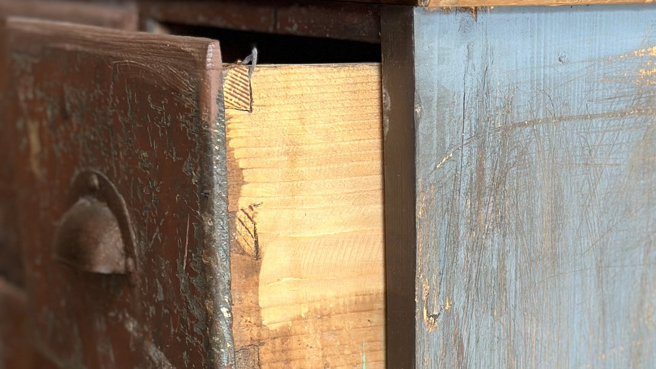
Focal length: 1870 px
Comparing the surface at column 282, row 49 and the surface at column 374, row 317, the smaller distance from the camera belongs to the surface at column 374, row 317.
The distance from the camera to the drawer pull seen at column 94, row 228 comes out to 88 cm.
The distance from the camera to the surface at column 314, row 203 comes out to 80 cm.
In this image, the depth of the surface at column 231, row 216 is roughly 79 cm.
The Euclidean distance from the drawer pull seen at column 94, row 228 to the surface at column 374, row 317 measures 15 cm.
The surface at column 314, row 203 and the surface at column 231, row 216 are 4 cm apart.
